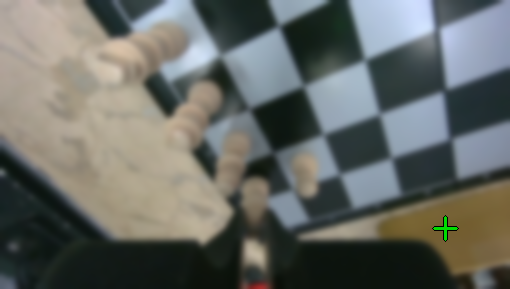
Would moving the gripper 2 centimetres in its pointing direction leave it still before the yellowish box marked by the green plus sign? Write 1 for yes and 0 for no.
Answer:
0
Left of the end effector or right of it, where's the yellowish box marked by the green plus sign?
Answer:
right
